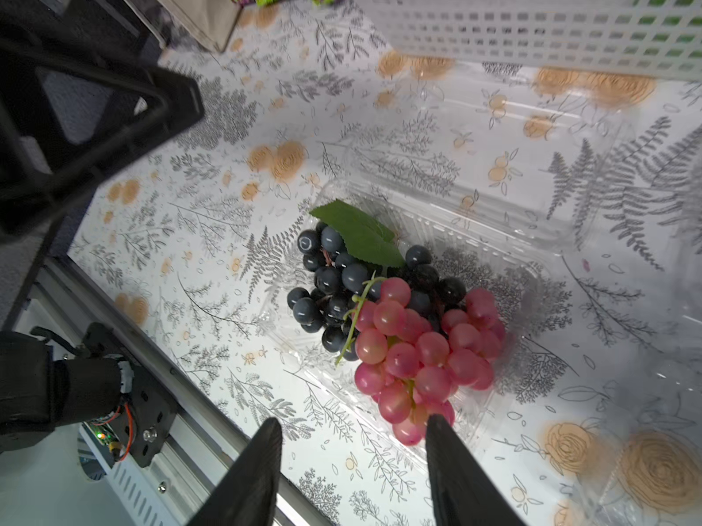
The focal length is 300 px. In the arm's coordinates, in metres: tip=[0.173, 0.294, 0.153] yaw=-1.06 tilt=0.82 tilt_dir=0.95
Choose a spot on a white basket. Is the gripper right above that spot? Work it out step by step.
White basket: at (674, 36)
Spot straight below the gripper: (408, 397)
Error right in the picture ≈ 0.155 m
Error up in the picture ≈ 0.187 m
Picture right, in the arm's axes = (cos(yaw), sin(yaw)) = (cos(-1.06), sin(-1.06)) = (0.489, -0.872)
Picture up, in the arm's axes = (-sin(yaw), cos(yaw)) = (0.872, 0.489)
Move = error right · picture right + error up · picture up = 0.155 · (0.489, -0.872) + 0.187 · (0.872, 0.489) = (0.239, -0.044) m
New position = tip + move = (0.173, 0.294) + (0.239, -0.044) = (0.412, 0.250) m
Distance to move = √(0.239² + (-0.044)²) = 0.243 m
Lined up (within 0.02 m)? 0.243 ≥ 0.02, so no
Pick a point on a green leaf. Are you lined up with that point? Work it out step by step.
Green leaf: at (367, 237)
Spot straight below the gripper: (408, 397)
Error right in the picture ≈ -0.028 m
Error up in the picture ≈ 0.094 m
Picture right, in the arm's axes = (cos(yaw), sin(yaw)) = (cos(-1.06), sin(-1.06)) = (0.489, -0.872)
Picture up, in the arm's axes = (-sin(yaw), cos(yaw)) = (0.872, 0.489)
Move = error right · picture right + error up · picture up = -0.028 · (0.489, -0.872) + 0.094 · (0.872, 0.489) = (0.068, 0.070) m
New position = tip + move = (0.173, 0.294) + (0.068, 0.070) = (0.241, 0.364) m
Distance to move = √(0.068² + 0.070²) = 0.098 m
Lined up (within 0.02 m)? 0.098 ≥ 0.02, so no
